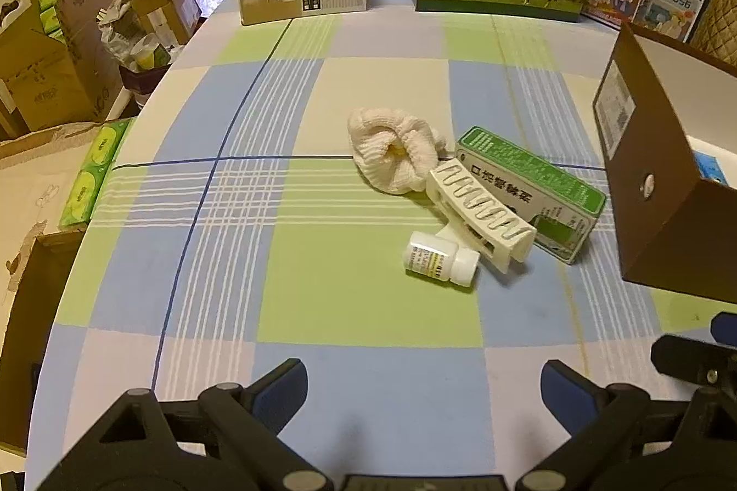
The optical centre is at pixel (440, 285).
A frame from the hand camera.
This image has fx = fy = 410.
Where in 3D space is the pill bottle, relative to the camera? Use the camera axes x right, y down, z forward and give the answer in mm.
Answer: 3, -6, 265
